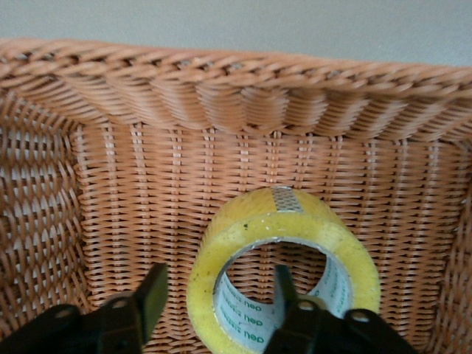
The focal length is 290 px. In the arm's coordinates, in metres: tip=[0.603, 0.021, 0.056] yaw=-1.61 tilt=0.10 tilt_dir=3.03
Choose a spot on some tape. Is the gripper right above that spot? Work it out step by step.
Tape: pixel (254, 218)
Spot straight below the gripper: (220, 285)
Error right in the image ~ 0.020 m
Error up in the image ~ 0.042 m
Image right, in the arm's axes = (cos(yaw), sin(yaw)) = (cos(-1.61), sin(-1.61)) = (-0.039, -0.999)
Image up, in the arm's axes = (-sin(yaw), cos(yaw)) = (0.999, -0.039)
Move = error right * image right + error up * image up = 0.020 * (-0.039, -0.999) + 0.042 * (0.999, -0.039) = (0.041, -0.022) m
Goal = tip + move = (0.603, 0.021) + (0.041, -0.022) = (0.644, -0.001) m
Distance to move = sqrt(0.041**2 + (-0.022)**2) = 0.047 m
Lined up (within 0.02 m)? 0.047 >= 0.02, so no
